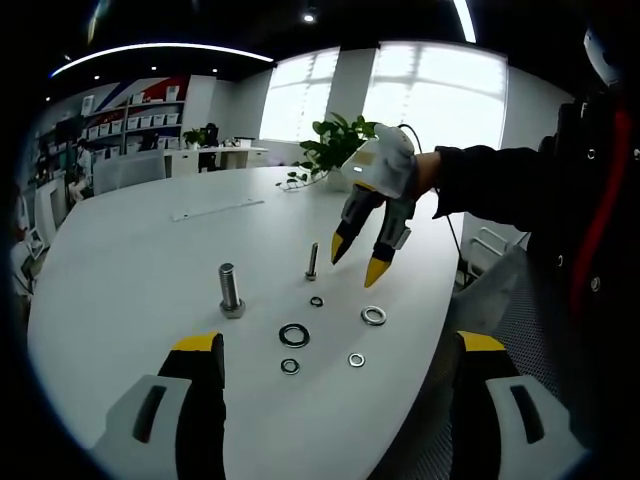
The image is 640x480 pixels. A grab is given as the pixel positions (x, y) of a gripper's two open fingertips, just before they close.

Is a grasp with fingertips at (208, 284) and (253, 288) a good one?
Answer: Yes

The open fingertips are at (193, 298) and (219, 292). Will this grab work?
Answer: No

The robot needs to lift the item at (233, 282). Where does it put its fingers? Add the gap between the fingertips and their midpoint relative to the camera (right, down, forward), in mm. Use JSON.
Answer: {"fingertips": [[216, 292], [242, 287]], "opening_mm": 33, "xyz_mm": [-117, 53, 222]}

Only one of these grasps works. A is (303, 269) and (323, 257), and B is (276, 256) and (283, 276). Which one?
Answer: A

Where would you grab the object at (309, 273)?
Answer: [[302, 256], [324, 268]]

